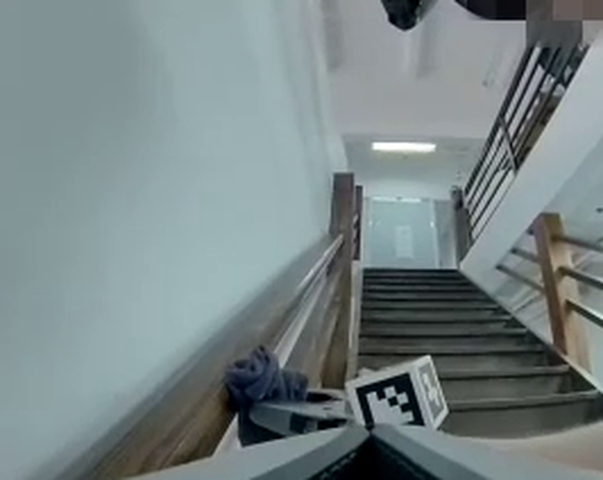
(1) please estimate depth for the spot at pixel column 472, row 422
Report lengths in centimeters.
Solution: Around 127.0 cm.
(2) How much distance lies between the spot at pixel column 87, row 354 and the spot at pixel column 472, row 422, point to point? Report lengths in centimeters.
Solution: Around 154.1 cm.
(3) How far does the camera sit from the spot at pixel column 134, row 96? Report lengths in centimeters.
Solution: Around 33.7 cm.
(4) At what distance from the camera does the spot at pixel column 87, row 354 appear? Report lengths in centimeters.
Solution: Around 27.4 cm.
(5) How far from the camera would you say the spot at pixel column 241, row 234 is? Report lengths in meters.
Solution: Around 0.666 m.
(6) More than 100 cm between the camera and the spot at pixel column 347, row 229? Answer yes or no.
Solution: Yes.
